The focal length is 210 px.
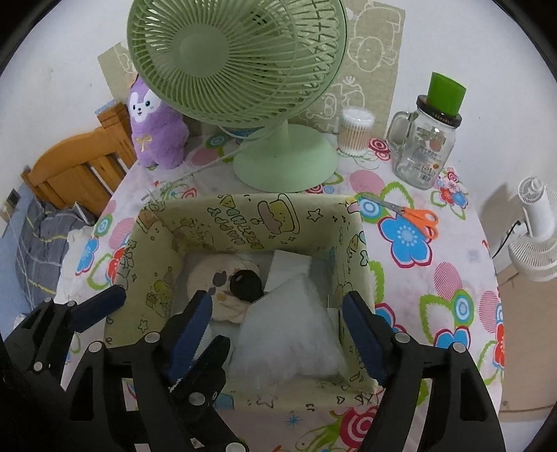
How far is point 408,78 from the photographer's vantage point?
252 mm

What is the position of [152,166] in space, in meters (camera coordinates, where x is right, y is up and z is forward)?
(-0.261, 0.152, 0.378)

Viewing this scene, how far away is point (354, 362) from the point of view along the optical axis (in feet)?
0.393

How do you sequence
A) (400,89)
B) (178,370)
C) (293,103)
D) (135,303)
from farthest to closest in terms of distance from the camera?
(400,89)
(293,103)
(135,303)
(178,370)

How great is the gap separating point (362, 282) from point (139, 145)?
0.433 meters

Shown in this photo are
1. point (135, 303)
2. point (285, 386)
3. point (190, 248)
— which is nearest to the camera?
point (285, 386)

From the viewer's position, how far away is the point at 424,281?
218mm

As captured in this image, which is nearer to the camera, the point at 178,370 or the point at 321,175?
the point at 178,370

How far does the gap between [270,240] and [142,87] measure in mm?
375

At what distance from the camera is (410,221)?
0.263 meters

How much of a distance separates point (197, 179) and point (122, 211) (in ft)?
0.538

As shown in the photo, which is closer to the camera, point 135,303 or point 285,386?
point 285,386

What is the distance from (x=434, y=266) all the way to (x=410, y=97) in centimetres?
31.7

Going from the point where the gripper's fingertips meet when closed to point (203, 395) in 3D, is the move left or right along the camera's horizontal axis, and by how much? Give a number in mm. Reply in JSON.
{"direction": "left", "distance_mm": 34}

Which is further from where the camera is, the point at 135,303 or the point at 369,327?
the point at 135,303

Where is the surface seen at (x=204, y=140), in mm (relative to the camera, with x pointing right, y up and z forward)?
(-156, 208, 407)

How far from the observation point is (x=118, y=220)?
1.031 ft

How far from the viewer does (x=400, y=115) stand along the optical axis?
0.246 metres

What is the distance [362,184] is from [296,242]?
0.168 m

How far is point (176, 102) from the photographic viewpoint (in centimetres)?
18.6

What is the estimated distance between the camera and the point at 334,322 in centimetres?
16.2

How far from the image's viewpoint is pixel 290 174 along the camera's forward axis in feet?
1.007

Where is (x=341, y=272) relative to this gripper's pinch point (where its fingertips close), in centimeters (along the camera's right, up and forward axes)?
(5.2, 0.8, 4.1)

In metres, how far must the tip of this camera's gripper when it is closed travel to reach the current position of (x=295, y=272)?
0.077

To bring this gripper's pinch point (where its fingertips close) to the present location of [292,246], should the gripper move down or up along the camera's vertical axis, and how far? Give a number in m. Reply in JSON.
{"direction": "up", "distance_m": 0.028}

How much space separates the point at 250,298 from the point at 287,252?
0.197 feet

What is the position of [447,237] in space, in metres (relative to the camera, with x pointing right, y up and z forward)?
(0.253, 0.001, 0.245)
